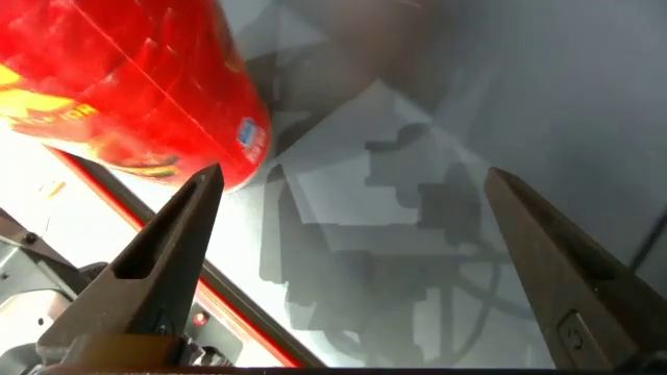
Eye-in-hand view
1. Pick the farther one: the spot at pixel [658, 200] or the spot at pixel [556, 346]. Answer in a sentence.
I'd go with the spot at pixel [658, 200].
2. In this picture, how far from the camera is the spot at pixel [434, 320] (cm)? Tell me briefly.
Roughly 18 centimetres from the viewpoint.
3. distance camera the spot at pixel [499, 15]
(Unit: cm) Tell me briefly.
Maybe 22 centimetres.
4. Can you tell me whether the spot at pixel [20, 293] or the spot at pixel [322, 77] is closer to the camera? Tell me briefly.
the spot at pixel [322, 77]
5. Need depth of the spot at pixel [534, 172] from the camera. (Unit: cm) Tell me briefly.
About 20 centimetres.
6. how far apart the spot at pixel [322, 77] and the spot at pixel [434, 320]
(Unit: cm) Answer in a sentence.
It comes to 15 centimetres.
